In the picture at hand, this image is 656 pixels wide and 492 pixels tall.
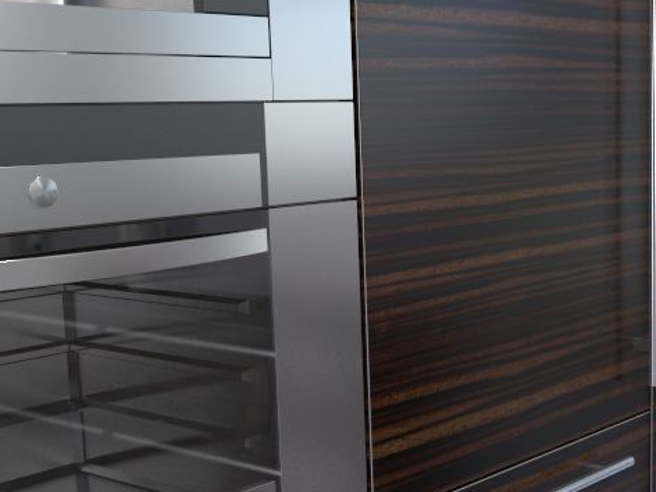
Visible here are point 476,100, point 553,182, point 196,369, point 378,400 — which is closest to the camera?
point 196,369

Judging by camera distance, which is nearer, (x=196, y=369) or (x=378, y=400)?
(x=196, y=369)

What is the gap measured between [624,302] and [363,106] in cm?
78

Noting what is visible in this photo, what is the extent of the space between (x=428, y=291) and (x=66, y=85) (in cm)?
66

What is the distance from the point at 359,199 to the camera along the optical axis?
1.69 metres

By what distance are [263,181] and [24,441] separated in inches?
17.2

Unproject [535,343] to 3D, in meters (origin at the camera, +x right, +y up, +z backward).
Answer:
(0.34, -0.16, -2.00)

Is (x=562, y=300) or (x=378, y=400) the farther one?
(x=562, y=300)

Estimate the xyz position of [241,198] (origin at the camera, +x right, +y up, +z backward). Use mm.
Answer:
(-104, 58, -1526)

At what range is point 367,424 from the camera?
1720mm

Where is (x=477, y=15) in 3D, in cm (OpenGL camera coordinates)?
(22, 34, -185)

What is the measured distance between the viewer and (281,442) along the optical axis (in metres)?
1.59

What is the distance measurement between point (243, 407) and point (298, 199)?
0.90 feet

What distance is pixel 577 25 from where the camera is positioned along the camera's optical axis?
6.70 ft

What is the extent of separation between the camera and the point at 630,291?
7.28ft

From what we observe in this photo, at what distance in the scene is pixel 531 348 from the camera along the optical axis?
200 centimetres

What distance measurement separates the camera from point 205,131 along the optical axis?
4.86ft

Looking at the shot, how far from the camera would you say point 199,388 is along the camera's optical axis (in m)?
1.49

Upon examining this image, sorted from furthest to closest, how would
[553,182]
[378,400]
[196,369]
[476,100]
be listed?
[553,182], [476,100], [378,400], [196,369]

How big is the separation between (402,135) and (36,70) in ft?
1.90

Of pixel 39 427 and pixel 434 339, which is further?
pixel 434 339

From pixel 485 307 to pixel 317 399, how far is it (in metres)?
0.38

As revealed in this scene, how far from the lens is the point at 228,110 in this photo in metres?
1.51
